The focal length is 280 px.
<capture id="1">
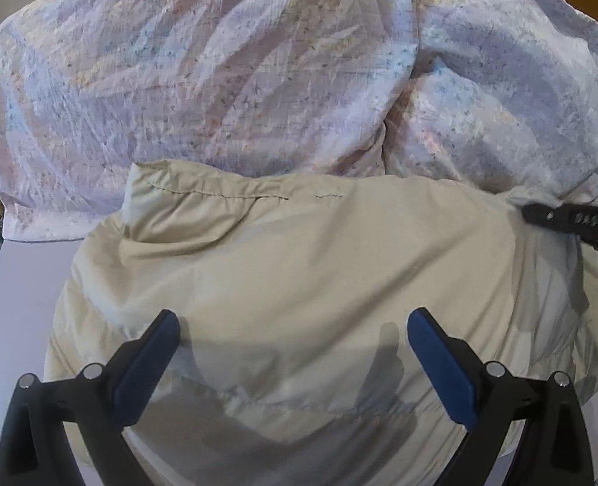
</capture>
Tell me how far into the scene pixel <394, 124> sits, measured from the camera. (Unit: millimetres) 244 millimeters or so.
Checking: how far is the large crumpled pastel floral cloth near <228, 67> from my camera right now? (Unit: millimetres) The large crumpled pastel floral cloth near <228, 67> sits about 177 millimeters away.
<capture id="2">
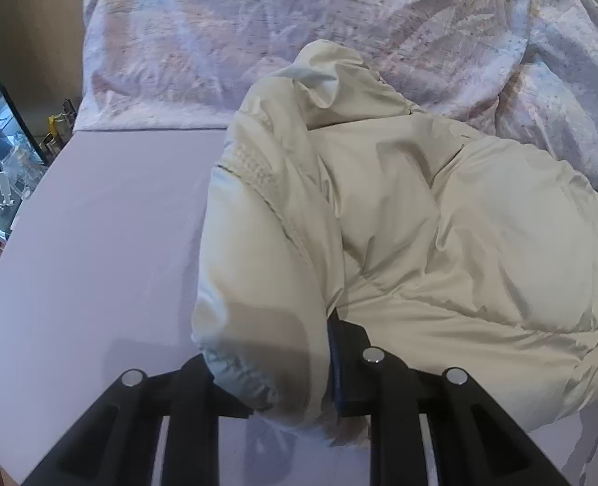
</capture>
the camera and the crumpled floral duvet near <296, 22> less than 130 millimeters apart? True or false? false
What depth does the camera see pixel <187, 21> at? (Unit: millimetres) That's 205 millimeters.
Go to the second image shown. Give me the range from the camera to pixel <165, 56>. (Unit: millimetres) Around 234 millimeters.
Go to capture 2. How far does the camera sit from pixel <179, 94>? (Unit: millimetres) That's 267 millimeters.
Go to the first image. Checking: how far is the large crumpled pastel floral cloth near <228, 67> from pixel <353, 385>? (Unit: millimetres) Just about 221 millimeters.
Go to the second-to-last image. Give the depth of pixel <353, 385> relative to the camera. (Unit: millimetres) 106 millimeters, roughly.
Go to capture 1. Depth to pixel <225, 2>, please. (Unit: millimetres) I'd say 145 millimeters.
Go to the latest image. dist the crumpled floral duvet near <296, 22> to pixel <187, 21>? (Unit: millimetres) About 118 millimeters.
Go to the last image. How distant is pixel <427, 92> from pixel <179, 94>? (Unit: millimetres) Around 274 millimeters.
